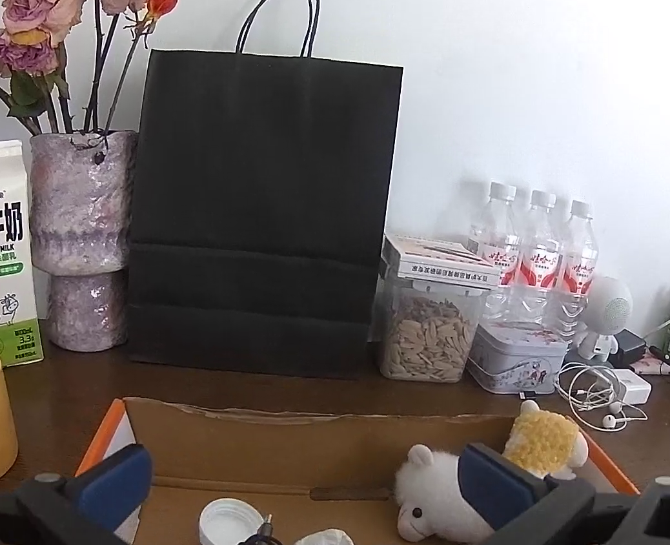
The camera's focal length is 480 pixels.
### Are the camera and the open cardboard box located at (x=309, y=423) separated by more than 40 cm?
No

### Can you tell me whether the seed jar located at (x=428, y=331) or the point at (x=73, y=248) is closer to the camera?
The point at (x=73, y=248)

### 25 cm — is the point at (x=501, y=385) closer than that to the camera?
No

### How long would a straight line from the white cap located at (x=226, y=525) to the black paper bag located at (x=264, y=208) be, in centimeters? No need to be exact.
30 cm

